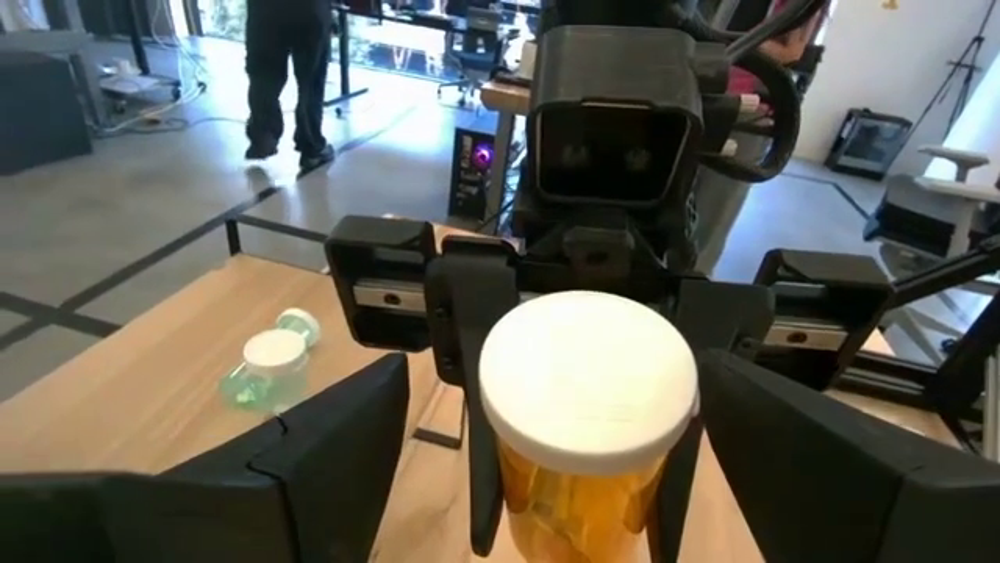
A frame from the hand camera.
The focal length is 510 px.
**If an editor dragged the two together until they overlapped, respecting occlusion by depth, which of the white cap @ column 588, row 372 or the small teal bottle @ column 261, row 382 would get covered?**
the small teal bottle

**Would sliding the white cap @ column 588, row 372 leftward in the image start closing the horizontal gap to the small teal bottle @ column 261, row 382?**
yes

**Moving rightward in the image from the white cap @ column 588, row 372, is the gripper heading away from or toward the small teal bottle @ column 261, row 382?**
away from

**Suppose someone stood far beyond both objects, looking straight back toward the camera. Which would be farther from them, the white cap @ column 588, row 372 or the small teal bottle @ column 261, row 382?**
the white cap

